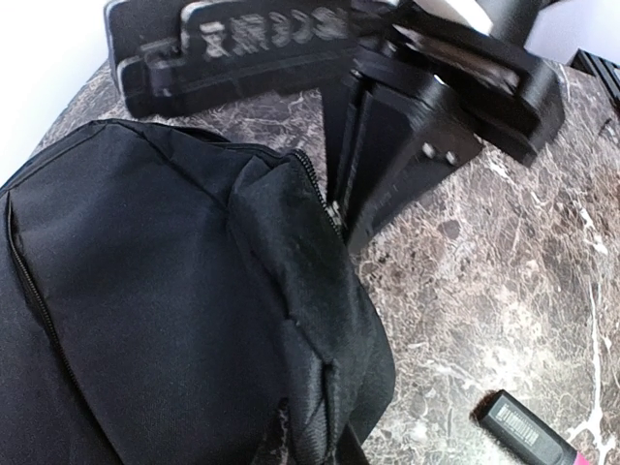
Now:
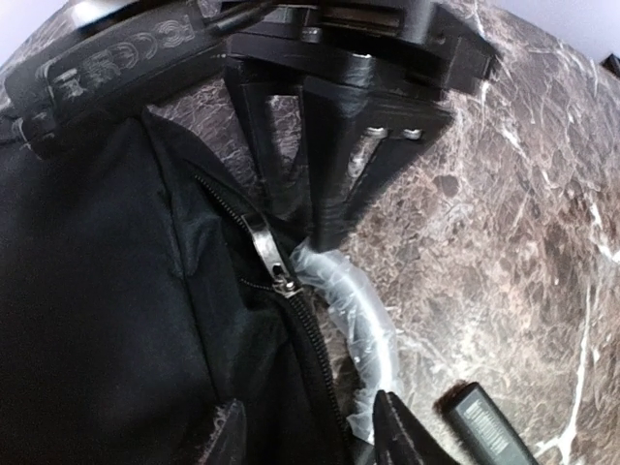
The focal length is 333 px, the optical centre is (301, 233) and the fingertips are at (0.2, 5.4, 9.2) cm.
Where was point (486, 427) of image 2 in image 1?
[517, 424]
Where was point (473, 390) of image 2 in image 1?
[500, 397]
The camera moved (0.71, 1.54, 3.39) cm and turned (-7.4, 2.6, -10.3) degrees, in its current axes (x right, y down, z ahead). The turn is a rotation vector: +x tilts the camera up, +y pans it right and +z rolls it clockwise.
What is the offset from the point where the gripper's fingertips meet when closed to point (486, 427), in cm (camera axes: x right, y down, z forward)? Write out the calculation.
In image 1: (517, 424)
Lens distortion: too large to triangulate
Depth by eye ≈ 12.4 cm
Right of the camera ≈ 8.9 cm
Down from the camera ≈ 9.3 cm
From the fingertips = (right, down, depth) − fingertips = (8.9, 9.3, 12.4) − (0.2, 5.4, 9.2) = (8.7, 3.9, 3.2) cm
Is that point where the fingertips would close? no
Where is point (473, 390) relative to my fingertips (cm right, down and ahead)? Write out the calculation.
In image 1: (500, 397)
Lens distortion: too large to triangulate
Depth by eye ≈ 13.3 cm
Right of the camera ≈ 8.3 cm
Down from the camera ≈ 7.5 cm
From the fingertips = (right, down, depth) − fingertips = (8.3, 7.5, 13.3) − (0.2, 5.4, 9.2) = (8.1, 2.1, 4.1) cm
Is that point where the fingertips would close? no
